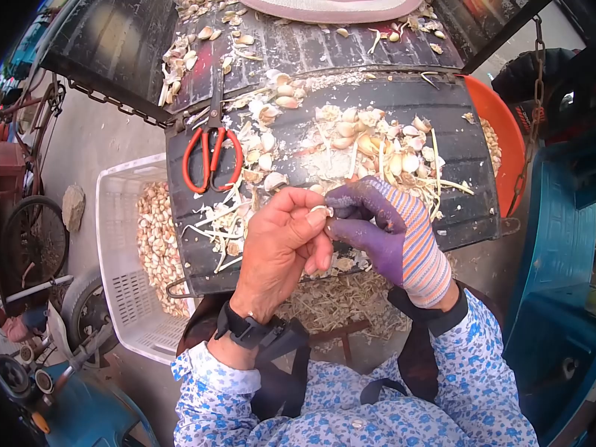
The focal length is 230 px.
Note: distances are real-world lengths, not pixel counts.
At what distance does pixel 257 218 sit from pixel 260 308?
3.55 inches

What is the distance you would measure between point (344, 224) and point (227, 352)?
0.596 feet

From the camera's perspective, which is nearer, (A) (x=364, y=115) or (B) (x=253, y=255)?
(B) (x=253, y=255)

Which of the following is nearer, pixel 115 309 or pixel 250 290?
pixel 250 290

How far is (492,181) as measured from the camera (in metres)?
0.28

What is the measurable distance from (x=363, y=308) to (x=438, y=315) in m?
0.54

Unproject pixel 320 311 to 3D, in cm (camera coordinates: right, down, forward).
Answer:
(7.0, 27.7, 68.6)

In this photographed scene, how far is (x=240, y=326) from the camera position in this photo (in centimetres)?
21.0

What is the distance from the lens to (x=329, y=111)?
29.0 cm

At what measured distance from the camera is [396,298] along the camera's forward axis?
249 millimetres

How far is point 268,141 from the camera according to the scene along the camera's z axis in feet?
1.00

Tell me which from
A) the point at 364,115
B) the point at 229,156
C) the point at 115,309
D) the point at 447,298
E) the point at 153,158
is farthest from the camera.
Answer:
the point at 115,309

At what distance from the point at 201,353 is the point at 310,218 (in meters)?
0.20

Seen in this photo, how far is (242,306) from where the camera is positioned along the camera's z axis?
0.694 ft

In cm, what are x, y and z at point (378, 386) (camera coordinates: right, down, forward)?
(12.5, 26.2, 28.1)

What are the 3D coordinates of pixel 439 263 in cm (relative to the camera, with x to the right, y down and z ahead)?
(12.7, 3.6, 17.6)

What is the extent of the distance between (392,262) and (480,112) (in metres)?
0.87

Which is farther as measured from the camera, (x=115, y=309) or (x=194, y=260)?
(x=115, y=309)

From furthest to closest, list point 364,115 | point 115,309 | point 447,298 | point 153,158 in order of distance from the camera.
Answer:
point 115,309, point 153,158, point 364,115, point 447,298

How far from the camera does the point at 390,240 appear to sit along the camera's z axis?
0.568ft

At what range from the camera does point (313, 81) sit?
29.5 centimetres

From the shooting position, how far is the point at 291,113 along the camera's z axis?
0.997 feet

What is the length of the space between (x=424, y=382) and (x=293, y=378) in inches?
9.62
